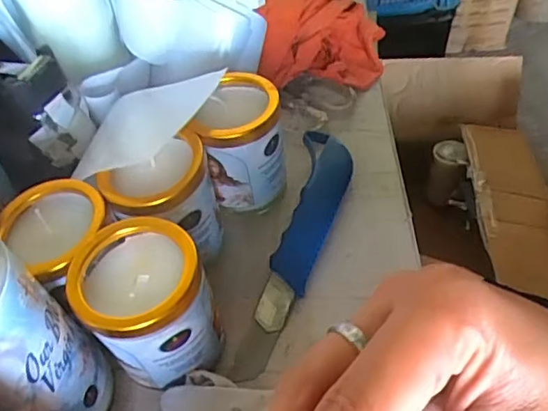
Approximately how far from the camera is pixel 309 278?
32.1cm

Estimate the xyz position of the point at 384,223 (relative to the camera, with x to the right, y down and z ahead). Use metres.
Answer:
(0.073, 0.012, 0.348)

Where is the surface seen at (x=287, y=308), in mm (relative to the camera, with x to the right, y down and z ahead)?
(8, 60, 308)

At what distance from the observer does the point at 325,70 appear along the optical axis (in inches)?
16.97

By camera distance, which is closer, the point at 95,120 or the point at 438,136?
the point at 95,120

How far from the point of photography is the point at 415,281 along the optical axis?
15.4 cm

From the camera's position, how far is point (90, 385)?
0.262 meters

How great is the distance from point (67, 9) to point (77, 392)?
0.293m

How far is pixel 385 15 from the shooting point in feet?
4.337

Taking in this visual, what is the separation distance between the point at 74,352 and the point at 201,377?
0.210ft

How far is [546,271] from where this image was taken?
81.5 centimetres

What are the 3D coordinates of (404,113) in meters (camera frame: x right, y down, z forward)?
(0.250, -0.176, 1.007)

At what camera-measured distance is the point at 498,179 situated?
903 millimetres

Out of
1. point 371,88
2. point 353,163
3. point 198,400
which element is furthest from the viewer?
point 371,88

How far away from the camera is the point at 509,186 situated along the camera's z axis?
896 millimetres

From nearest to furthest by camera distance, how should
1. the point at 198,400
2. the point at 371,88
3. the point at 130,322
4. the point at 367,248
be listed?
the point at 130,322 → the point at 198,400 → the point at 367,248 → the point at 371,88

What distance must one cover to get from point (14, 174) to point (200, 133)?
0.499 feet

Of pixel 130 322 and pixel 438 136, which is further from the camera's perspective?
pixel 438 136

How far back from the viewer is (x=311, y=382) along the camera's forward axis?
0.143m

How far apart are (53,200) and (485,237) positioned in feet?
2.347

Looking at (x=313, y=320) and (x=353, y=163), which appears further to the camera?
(x=353, y=163)

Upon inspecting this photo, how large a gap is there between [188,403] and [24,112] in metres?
0.211

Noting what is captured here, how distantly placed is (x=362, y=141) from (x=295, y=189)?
66 millimetres
